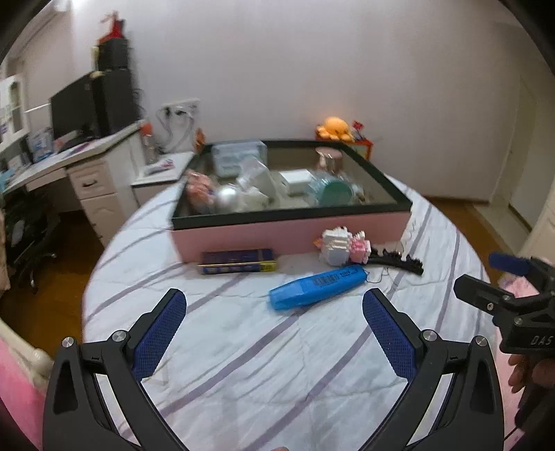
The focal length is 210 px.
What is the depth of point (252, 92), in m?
1.101
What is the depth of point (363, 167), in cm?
33.0
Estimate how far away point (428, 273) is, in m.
0.208
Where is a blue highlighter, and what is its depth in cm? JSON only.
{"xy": [318, 287], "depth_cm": 18.7}
